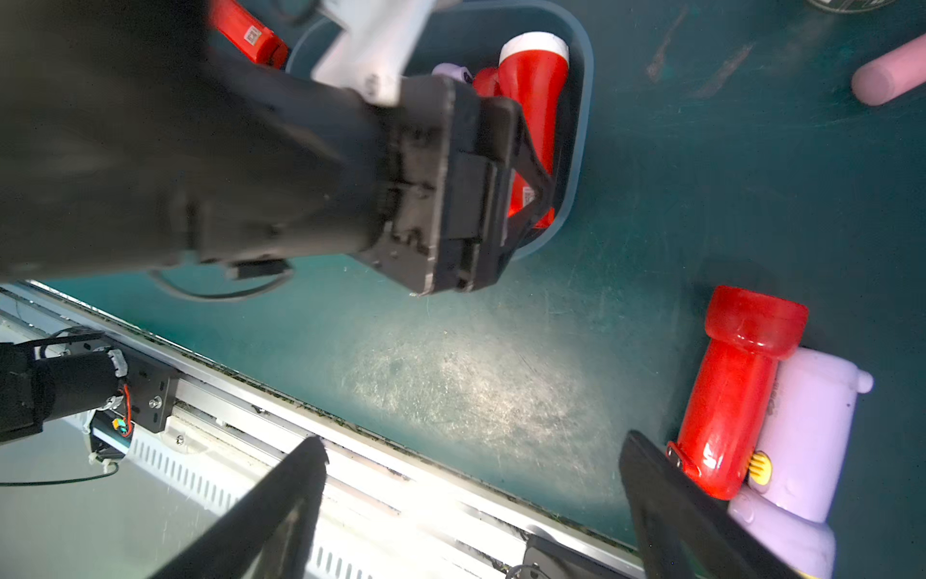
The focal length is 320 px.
(1) how much do we shift the wrist sideways to center the fingers on the red flashlight at [754, 324]
Solution: 6.8 in to the right
(2) How deep is the red flashlight at [754, 324] relative to the fingertips, in the gripper's pointing direction?
Solution: 3.9 in
